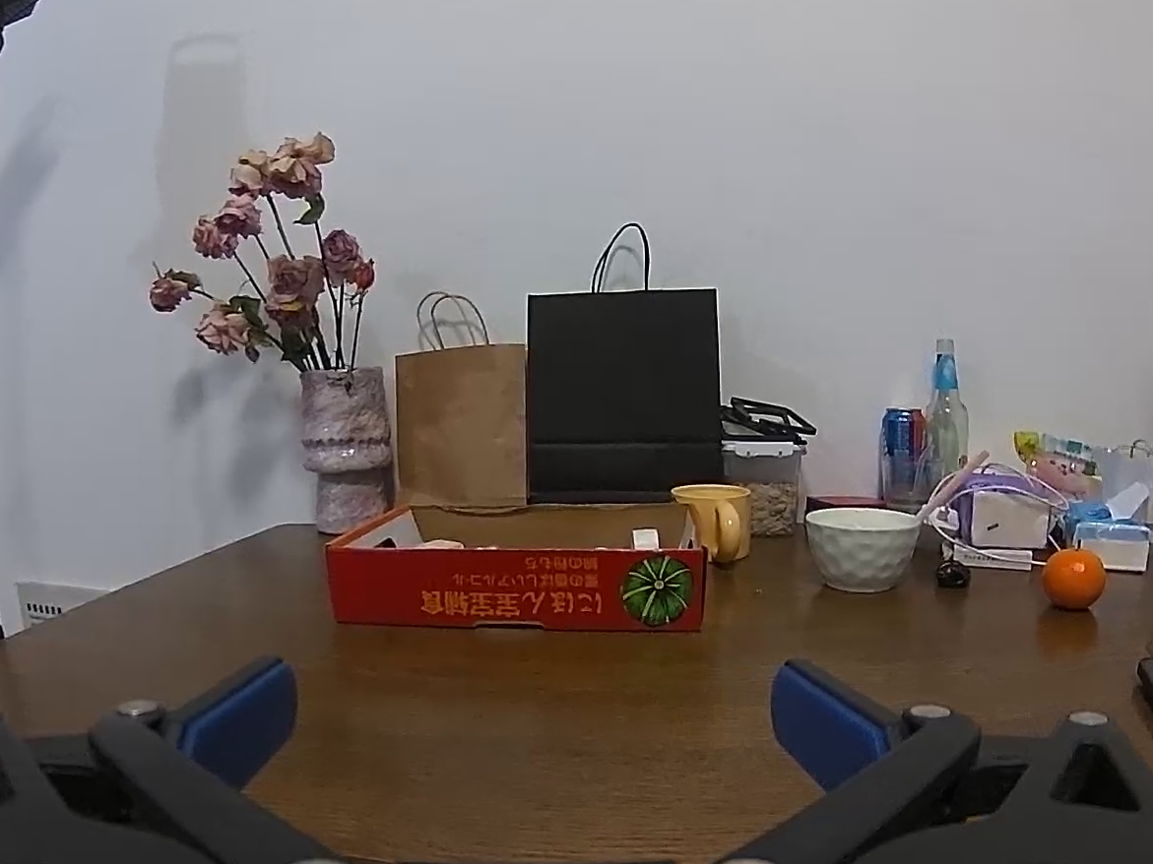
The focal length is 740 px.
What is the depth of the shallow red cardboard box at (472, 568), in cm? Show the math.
Real size ≈ 32.5 cm
Edges: (327, 568), (704, 568)
Apparent size = 704 − 327 = 377 px
Distance from the camera = focal length × real size / apparent size = 740 × 32.5 / 377 = 63.8 cm
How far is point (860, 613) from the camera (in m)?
0.61
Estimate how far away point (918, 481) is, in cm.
91.6
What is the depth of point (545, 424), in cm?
97.3
